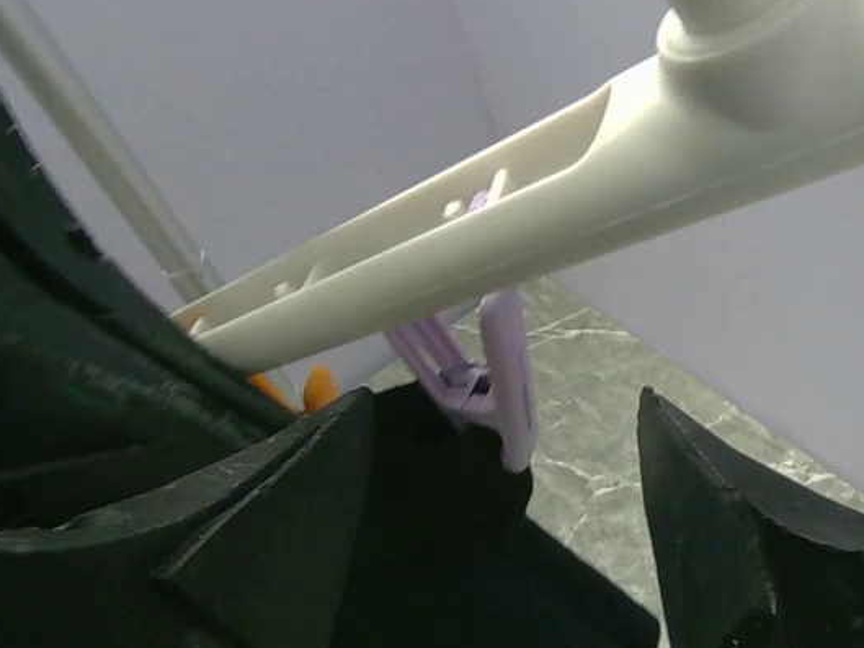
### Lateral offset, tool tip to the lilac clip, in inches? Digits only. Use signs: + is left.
0.1

